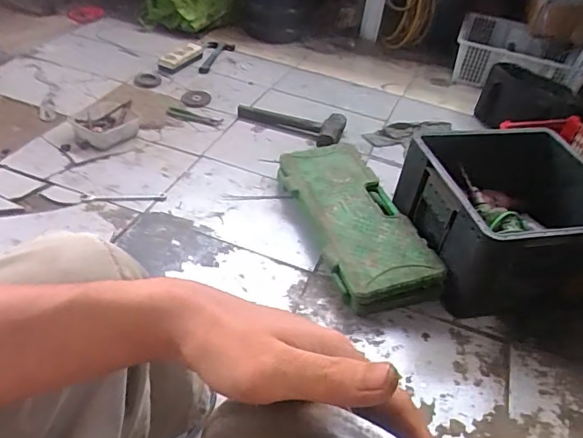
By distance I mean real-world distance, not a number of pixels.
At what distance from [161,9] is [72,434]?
191.0 centimetres

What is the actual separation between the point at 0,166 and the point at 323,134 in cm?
82.2

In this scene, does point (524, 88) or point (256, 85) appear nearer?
point (524, 88)

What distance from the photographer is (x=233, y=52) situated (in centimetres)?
186.2

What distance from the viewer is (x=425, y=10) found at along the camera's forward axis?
1923 millimetres

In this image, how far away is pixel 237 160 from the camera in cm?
136.8

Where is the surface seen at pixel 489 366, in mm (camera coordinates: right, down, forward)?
(361, 269, 928)

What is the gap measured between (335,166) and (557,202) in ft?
1.64

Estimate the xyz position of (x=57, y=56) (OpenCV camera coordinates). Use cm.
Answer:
(-78.4, -54.4, 170.5)

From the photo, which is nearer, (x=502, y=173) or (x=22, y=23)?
(x=502, y=173)

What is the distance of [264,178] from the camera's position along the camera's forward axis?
1.30m

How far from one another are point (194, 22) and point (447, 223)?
4.559 feet

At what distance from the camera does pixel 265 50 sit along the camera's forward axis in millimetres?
1911

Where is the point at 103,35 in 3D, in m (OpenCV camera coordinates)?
(-0.673, -0.657, 1.826)

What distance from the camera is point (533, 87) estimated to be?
145.9cm

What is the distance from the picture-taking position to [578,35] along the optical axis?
6.039 ft

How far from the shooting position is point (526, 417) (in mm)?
846

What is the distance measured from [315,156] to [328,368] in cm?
110.2

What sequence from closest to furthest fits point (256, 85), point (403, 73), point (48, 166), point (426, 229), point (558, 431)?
point (558, 431) → point (426, 229) → point (48, 166) → point (256, 85) → point (403, 73)

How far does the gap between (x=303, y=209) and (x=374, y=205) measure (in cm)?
15.9

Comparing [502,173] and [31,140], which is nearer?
[502,173]

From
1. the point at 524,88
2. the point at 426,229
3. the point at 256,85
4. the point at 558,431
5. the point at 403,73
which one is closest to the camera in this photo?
the point at 558,431

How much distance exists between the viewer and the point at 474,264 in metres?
0.94
